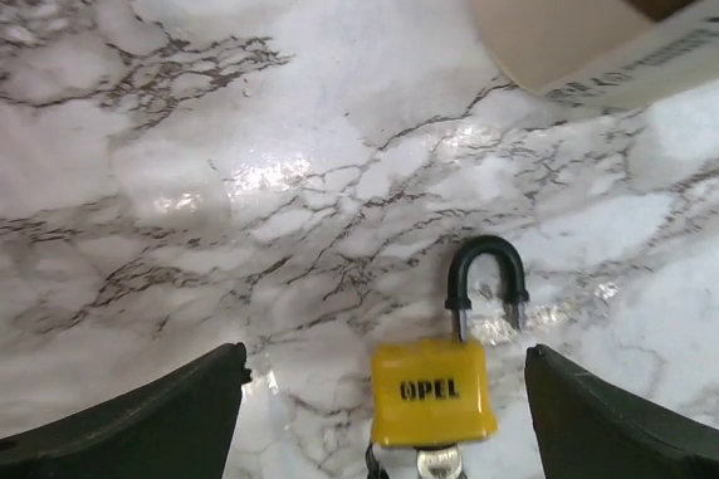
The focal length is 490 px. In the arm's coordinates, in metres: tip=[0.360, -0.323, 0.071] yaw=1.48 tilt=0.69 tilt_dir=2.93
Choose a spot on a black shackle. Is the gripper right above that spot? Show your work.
Black shackle: at (487, 244)
Going straight down, the gripper lands at: (377, 314)
Offset right in the picture ≈ 0.042 m
Offset up in the picture ≈ 0.030 m
Picture right, in the arm's axes = (cos(yaw), sin(yaw)) = (cos(1.48), sin(1.48)) = (0.091, 0.996)
Picture up, in the arm's axes = (-sin(yaw), cos(yaw)) = (-0.996, 0.091)
Move = offset right × picture right + offset up × picture up = 0.042 × (0.091, 0.996) + 0.030 × (-0.996, 0.091) = (-0.026, 0.045) m
Goal = tip + move = (0.360, -0.323) + (-0.026, 0.045) = (0.334, -0.278) m
Length of the move = √((-0.026)² + 0.045²) = 0.052 m
Lined up (within 0.02 m)? 0.052 ≥ 0.02, so no
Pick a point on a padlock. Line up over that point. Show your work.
Padlock: at (429, 382)
Going straight down, the gripper lands at: (377, 314)
Offset right in the picture ≈ 0.018 m
Offset up in the picture ≈ -0.020 m
Picture right, in the arm's axes = (cos(yaw), sin(yaw)) = (cos(1.48), sin(1.48)) = (0.091, 0.996)
Picture up, in the arm's axes = (-sin(yaw), cos(yaw)) = (-0.996, 0.091)
Move = offset right × picture right + offset up × picture up = 0.018 × (0.091, 0.996) + (-0.020) × (-0.996, 0.091) = (0.022, 0.016) m
Goal = tip + move = (0.360, -0.323) + (0.022, 0.016) = (0.382, -0.307) m
Length of the move = √(0.022² + 0.016²) = 0.027 m
Lined up before the move (within 0.02 m)? 0.027 ≥ 0.02, so no
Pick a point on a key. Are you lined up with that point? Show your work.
Key: at (443, 477)
Going straight down, the gripper lands at: (377, 314)
Offset right in the picture ≈ 0.026 m
Offset up in the picture ≈ -0.067 m
Picture right, in the arm's axes = (cos(yaw), sin(yaw)) = (cos(1.48), sin(1.48)) = (0.091, 0.996)
Picture up, in the arm's axes = (-sin(yaw), cos(yaw)) = (-0.996, 0.091)
Move = offset right × picture right + offset up × picture up = 0.026 × (0.091, 0.996) + (-0.067) × (-0.996, 0.091) = (0.069, 0.020) m
Goal = tip + move = (0.360, -0.323) + (0.069, 0.020) = (0.429, -0.303) m
Length of the move = √(0.069² + 0.020²) = 0.072 m
Lined up (within 0.02 m)? 0.072 ≥ 0.02, so no
